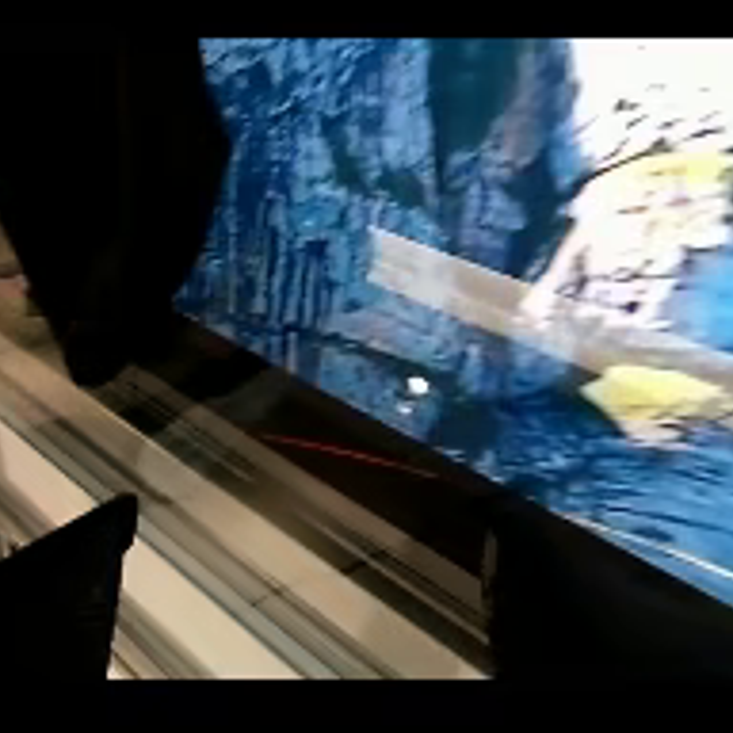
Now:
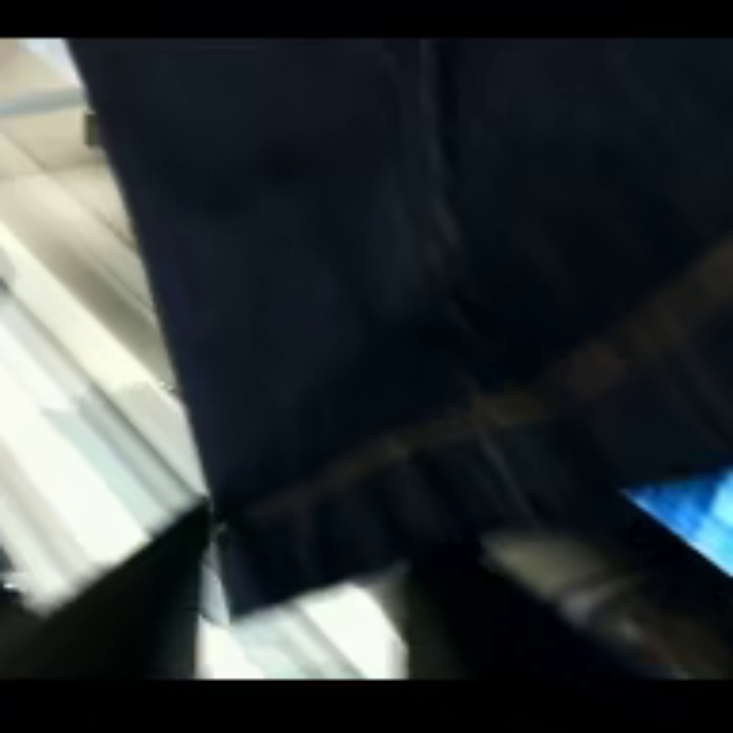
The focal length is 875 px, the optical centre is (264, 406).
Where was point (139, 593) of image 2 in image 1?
on the gripper
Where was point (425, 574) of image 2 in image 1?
on the gripper
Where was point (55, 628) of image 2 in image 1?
on the gripper
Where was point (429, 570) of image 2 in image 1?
on the gripper
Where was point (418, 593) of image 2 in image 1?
on the gripper
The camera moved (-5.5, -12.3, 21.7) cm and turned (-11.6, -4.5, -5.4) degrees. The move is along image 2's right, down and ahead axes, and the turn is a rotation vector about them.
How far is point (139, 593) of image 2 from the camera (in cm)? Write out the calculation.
Match in image 1: it moves with the camera, so can't triangulate
Depth by eye ~ 12.1 cm
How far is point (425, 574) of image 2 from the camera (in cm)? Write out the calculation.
Match in image 1: it moves with the camera, so can't triangulate
Depth by eye ~ 12.9 cm
